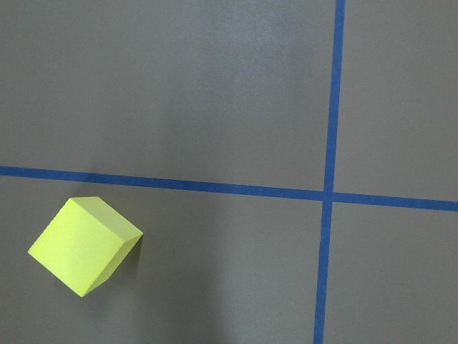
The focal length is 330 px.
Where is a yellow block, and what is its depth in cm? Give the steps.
Location: (88, 239)
Edges: (57, 277), (112, 208)
Span in the image = √((112 - 57)² + (277 - 208)²) = 88 px
Physical span ≈ 7.9 cm
Depth = focal length · physical span / span in the image = 330 · 7.9 / 88 = 29.6 cm
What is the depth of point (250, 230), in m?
0.344
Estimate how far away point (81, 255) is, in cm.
28.4
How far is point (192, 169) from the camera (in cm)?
34.8
